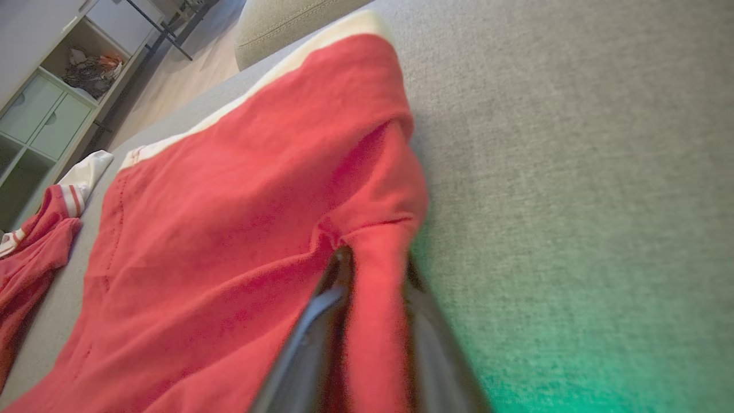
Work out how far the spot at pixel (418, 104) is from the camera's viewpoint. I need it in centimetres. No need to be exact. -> 13cm
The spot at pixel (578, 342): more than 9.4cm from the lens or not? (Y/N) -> N
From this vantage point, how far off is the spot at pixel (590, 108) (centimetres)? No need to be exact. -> 9cm
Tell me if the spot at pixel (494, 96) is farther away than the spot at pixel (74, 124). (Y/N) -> N
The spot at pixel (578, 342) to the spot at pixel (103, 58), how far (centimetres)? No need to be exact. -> 294cm
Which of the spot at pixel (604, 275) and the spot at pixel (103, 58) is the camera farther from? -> The spot at pixel (103, 58)
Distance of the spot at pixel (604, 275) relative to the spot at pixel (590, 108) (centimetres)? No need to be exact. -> 6cm
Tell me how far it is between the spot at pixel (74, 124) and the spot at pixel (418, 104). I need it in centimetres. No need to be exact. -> 241cm
